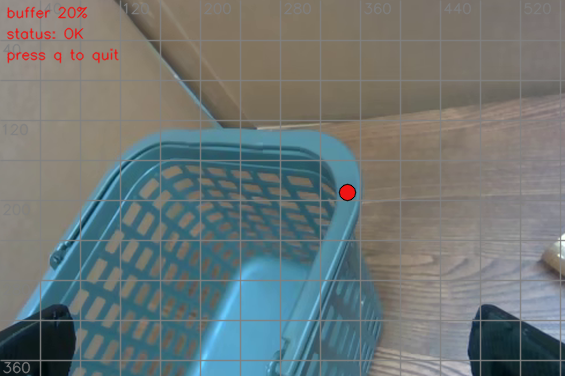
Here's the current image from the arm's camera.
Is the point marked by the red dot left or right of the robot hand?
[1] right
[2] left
[1] right

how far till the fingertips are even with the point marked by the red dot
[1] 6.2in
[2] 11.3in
[1] 6.2in

